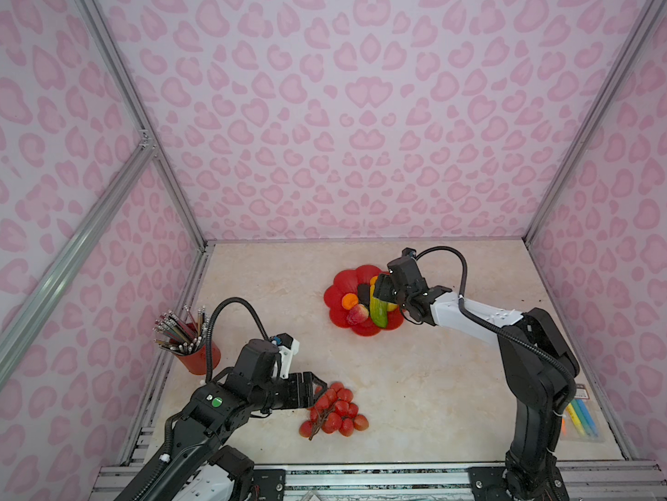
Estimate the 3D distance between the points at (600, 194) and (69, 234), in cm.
128.6
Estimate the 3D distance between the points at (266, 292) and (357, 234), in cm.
39.3
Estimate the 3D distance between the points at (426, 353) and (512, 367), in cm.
44.1
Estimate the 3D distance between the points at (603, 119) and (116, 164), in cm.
124.4
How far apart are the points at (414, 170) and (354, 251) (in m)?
0.34
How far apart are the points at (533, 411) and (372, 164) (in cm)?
77.3
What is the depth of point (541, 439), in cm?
58.5
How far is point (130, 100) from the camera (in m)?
0.86
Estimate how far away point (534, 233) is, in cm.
122.2
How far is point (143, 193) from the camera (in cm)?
94.8
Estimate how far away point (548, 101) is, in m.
0.91
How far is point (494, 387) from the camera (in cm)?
89.7
